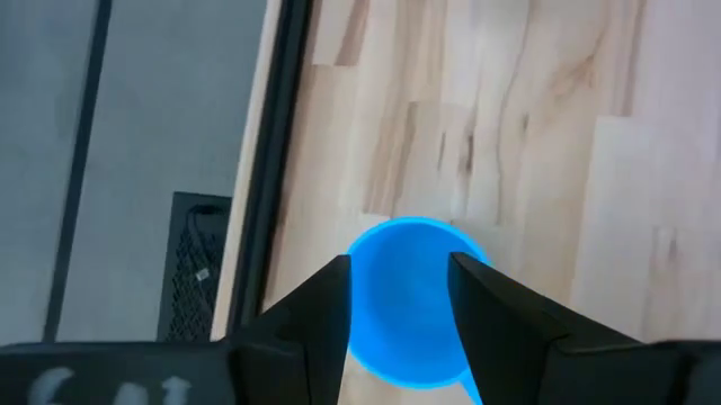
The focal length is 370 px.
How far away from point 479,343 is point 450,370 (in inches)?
4.46

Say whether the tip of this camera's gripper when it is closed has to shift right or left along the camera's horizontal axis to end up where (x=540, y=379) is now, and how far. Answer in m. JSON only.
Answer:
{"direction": "right", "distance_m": 0.019}

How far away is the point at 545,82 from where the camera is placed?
0.259 meters

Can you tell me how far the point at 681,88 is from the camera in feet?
0.776

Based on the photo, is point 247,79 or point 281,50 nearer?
point 281,50

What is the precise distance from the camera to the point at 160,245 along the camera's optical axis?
1.366 meters

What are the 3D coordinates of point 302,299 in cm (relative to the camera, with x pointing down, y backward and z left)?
(1.9, -7.4, 1.3)

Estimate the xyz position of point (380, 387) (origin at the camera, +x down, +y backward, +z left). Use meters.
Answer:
(0.138, -0.276, -0.012)

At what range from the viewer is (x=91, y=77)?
4.921ft

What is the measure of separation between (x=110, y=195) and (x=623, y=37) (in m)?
1.685

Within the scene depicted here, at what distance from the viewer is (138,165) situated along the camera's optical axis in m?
1.413

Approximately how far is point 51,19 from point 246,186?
1.967 metres

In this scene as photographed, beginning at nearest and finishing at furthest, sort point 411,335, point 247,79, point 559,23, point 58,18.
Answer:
1. point 411,335
2. point 559,23
3. point 247,79
4. point 58,18

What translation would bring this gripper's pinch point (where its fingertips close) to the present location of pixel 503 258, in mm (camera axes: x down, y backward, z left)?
(18, -149, -89)

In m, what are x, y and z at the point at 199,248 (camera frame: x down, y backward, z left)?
(0.073, -0.632, 0.285)

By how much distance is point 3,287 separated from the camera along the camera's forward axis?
5.142 feet

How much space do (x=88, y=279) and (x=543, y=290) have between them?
1.733 meters

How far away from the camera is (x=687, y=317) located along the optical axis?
228 millimetres

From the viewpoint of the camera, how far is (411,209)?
10.95 inches

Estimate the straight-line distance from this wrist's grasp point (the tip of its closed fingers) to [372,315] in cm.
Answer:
11.3

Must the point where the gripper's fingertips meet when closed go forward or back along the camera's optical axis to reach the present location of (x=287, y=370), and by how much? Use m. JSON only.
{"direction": "back", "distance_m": 0.060}

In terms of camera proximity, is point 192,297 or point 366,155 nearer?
point 366,155

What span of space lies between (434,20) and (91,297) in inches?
67.05

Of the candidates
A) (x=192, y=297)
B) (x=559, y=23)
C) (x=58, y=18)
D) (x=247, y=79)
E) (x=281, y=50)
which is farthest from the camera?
(x=58, y=18)

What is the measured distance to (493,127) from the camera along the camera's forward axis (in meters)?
0.266

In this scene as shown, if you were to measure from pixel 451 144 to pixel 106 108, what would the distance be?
5.483 ft

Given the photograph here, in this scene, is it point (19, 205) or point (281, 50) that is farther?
point (19, 205)
